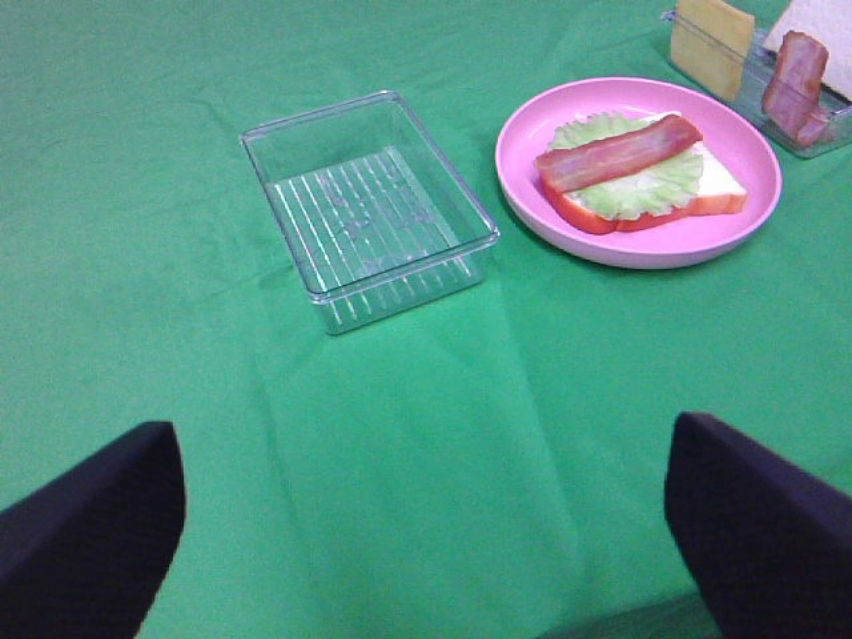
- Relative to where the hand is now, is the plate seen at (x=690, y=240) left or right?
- right
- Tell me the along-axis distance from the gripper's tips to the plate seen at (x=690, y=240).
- about 14.1 in
